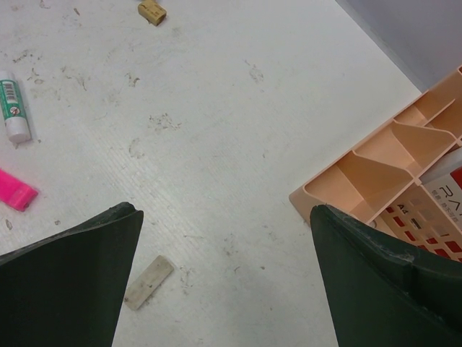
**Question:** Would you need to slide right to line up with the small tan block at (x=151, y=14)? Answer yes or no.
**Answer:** No.

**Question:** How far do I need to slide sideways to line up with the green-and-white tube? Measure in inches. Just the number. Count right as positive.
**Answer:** -9.1

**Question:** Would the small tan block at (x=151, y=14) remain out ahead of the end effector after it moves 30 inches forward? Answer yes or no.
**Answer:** No.

